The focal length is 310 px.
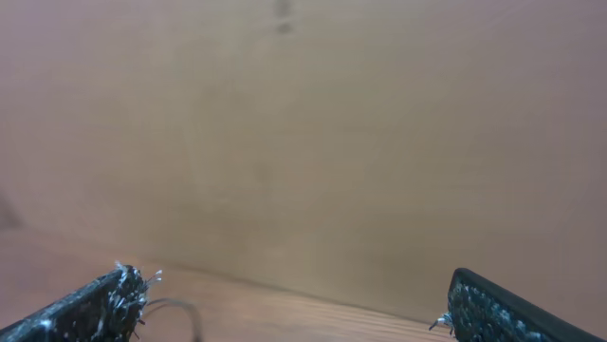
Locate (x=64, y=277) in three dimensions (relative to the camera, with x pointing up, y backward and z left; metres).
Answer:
(-0.261, -0.734, 0.568)

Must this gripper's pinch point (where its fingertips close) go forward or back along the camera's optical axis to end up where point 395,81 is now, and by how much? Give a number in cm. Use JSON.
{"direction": "forward", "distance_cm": 27.7}

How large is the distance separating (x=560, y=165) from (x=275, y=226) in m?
0.43

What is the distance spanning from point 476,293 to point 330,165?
1.266ft

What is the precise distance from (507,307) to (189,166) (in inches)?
21.73

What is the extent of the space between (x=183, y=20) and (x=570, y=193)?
545 millimetres

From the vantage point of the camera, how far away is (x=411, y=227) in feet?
1.57

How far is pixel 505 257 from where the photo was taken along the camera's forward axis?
0.46m

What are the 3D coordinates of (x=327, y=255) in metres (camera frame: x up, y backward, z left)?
(-0.158, -0.569, -0.050)

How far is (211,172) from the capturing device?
55.1 cm

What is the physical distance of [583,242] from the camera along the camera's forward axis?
1.333 feet

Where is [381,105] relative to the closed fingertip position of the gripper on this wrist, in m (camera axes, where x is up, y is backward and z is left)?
(0.116, -0.299, -0.104)

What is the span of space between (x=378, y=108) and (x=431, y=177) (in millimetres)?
122

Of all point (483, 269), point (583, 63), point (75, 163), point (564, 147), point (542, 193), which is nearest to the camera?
point (583, 63)

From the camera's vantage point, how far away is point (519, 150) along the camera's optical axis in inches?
14.50

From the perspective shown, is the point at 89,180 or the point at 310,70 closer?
the point at 310,70

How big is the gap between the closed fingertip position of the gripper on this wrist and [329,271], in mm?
523

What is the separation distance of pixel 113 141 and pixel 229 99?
11.42 inches

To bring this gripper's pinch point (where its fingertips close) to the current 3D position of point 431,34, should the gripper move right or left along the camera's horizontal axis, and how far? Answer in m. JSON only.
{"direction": "right", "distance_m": 0.142}

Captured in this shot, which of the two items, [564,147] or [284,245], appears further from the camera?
[284,245]

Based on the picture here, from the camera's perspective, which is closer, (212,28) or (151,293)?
(212,28)

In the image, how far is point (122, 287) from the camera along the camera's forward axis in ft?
0.27

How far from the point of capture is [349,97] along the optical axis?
1.313 ft

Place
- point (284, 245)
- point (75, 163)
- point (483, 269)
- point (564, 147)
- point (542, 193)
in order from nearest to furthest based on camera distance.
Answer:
1. point (564, 147)
2. point (542, 193)
3. point (483, 269)
4. point (284, 245)
5. point (75, 163)

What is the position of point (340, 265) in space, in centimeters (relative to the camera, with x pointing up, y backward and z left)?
(-17.9, -57.4, -7.3)

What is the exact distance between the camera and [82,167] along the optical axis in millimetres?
663

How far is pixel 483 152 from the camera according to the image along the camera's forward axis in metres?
0.38
